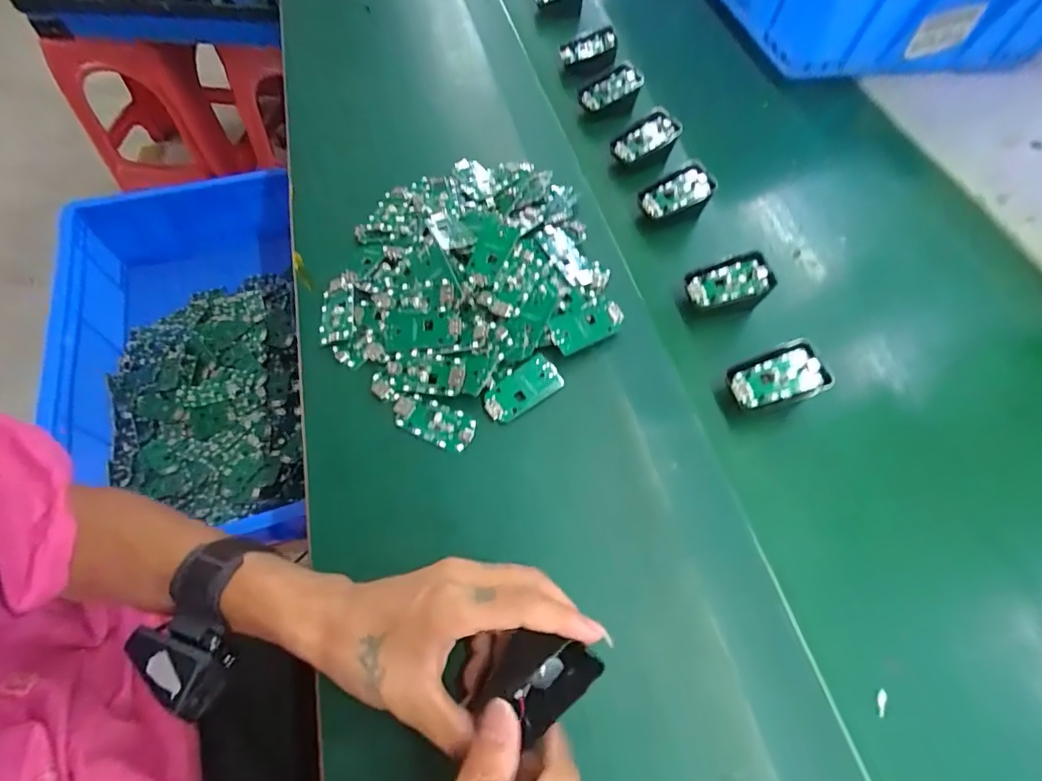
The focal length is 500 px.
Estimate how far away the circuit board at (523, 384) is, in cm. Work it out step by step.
Opposite edges: (487, 414), (555, 366)
Actual span ≈ 6.6 cm
Span in the image = √((555 - 487)² + (414 - 366)²) = 83 px
Depth = focal length × actual span / span in the image = 500 × 6.6 / 83 = 39.8 cm
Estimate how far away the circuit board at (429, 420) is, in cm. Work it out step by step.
Opposite edges: (392, 406), (473, 438)
Actual span ≈ 6.7 cm
Span in the image = √((473 - 392)² + (438 - 406)²) = 87 px
Depth = focal length × actual span / span in the image = 500 × 6.7 / 87 = 38.5 cm
